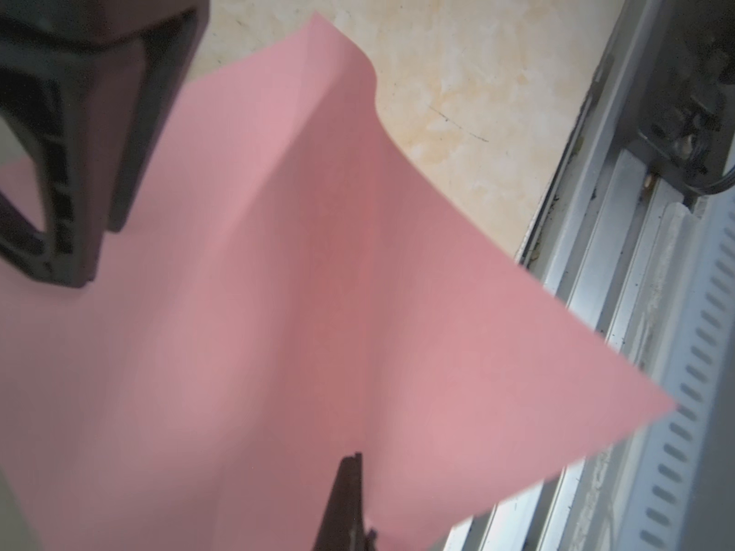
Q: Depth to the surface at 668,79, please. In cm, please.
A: about 19.0cm
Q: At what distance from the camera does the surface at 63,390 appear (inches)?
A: about 3.9in
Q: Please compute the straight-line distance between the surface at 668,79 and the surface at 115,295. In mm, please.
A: about 298mm
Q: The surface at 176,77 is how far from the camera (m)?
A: about 0.084m
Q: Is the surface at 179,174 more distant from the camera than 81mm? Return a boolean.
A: true
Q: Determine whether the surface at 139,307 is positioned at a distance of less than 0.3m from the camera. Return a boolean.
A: true
